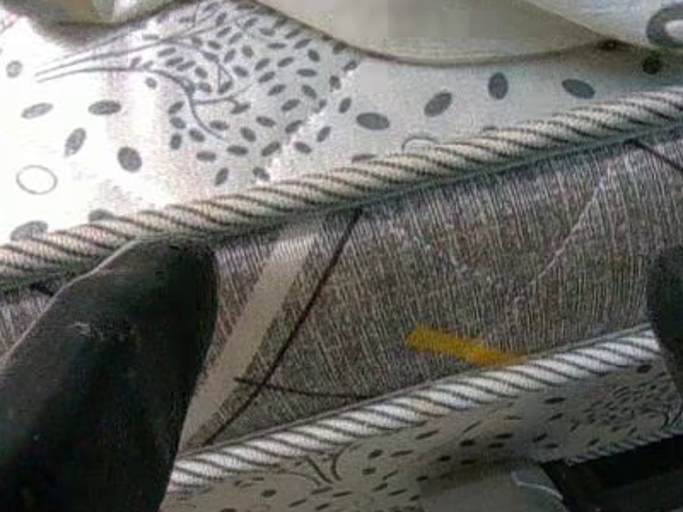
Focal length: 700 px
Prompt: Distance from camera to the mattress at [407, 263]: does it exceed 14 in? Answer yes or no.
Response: no

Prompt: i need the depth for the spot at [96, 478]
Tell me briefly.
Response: The depth of the spot at [96, 478] is 3 in.

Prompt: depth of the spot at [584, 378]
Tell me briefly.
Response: The scene depth at the spot at [584, 378] is 8 in.

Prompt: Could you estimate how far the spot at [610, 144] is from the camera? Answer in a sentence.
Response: Along the camera's viewing axis, the spot at [610, 144] is 6 in out.

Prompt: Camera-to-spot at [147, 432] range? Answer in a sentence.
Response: Seen from the camera, the spot at [147, 432] lies at a depth of 3 in.

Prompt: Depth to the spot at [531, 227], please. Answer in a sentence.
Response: The range from the camera to the spot at [531, 227] is 6 in.

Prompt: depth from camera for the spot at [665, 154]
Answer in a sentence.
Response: From where the picture was taken, the spot at [665, 154] is about 6 in away.

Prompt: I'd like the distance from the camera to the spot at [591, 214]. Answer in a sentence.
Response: Relative to the camera, the spot at [591, 214] sits at a depth of 6 in.

